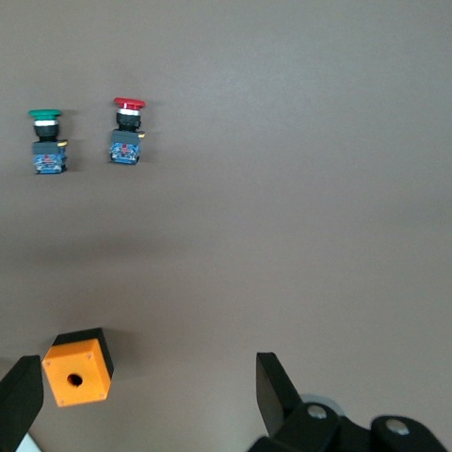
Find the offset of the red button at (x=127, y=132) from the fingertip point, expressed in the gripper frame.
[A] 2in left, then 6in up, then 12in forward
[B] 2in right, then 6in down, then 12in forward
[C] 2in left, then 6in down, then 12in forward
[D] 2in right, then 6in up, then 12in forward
[A]
